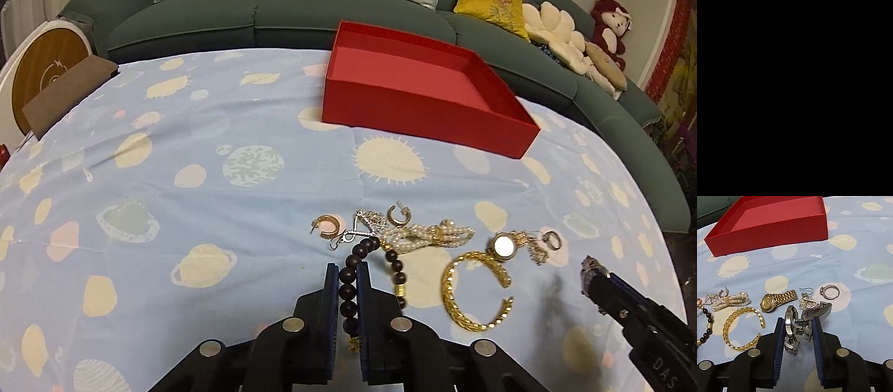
How far are the steel watch near column 797, row 330 and the spot at pixel column 767, row 279 from each other in inches? Roughly is fine.
5 in

Does the camera see the steel watch near column 797, row 330 at a greater distance than the spot at pixel column 872, row 225?
No

Estimate the camera's range to the spot at pixel column 767, row 279. (in inches) Roughly is fine.
9 in

the depth at the spot at pixel column 779, row 236 in inches? Roughly is fine.
11 in

